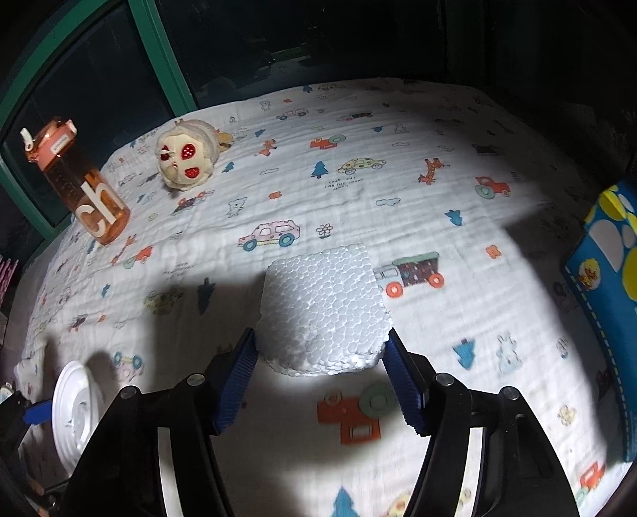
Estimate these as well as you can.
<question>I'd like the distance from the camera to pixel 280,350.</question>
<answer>0.098 m</answer>
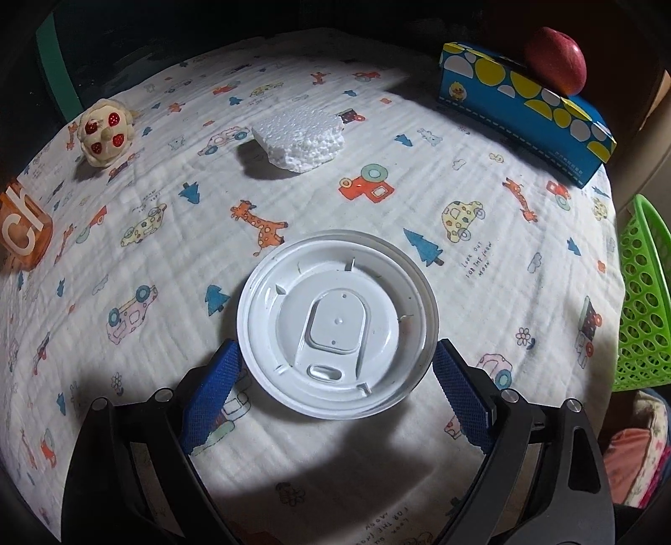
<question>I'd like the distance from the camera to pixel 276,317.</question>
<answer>0.125 m</answer>
